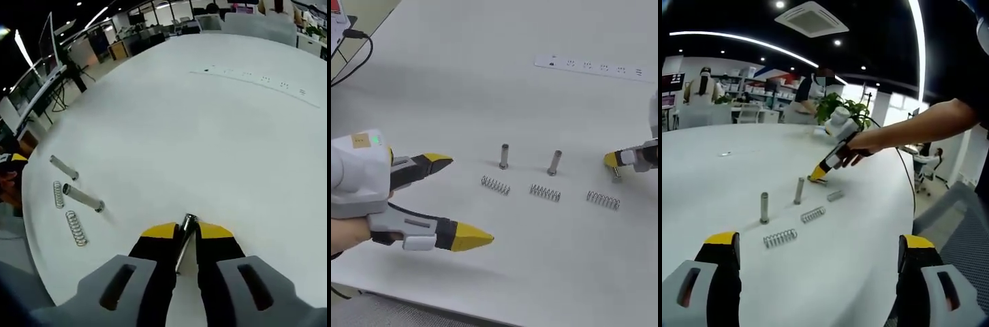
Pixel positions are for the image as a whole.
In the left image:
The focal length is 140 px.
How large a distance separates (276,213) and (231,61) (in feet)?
1.23

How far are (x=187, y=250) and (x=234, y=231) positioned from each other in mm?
46

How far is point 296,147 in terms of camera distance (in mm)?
120

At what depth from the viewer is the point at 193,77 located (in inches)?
10.51

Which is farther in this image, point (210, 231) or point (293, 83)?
point (293, 83)

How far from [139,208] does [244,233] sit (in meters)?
0.11

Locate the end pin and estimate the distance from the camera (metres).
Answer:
(189, 220), 0.120 metres

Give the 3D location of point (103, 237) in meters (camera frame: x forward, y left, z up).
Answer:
(0.145, 0.074, -0.086)

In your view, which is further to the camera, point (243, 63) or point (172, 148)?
point (243, 63)

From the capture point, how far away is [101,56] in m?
4.23

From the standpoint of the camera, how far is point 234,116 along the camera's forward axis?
0.17 meters

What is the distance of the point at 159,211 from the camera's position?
0.14m

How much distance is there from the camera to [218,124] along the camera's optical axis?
0.580 ft

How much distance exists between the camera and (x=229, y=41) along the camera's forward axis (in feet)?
1.34

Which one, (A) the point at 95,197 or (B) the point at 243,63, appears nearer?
(A) the point at 95,197

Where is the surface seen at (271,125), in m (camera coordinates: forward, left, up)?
(0.148, -0.142, 0.051)

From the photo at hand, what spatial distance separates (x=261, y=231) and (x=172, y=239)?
0.08 metres

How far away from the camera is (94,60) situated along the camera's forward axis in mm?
4291
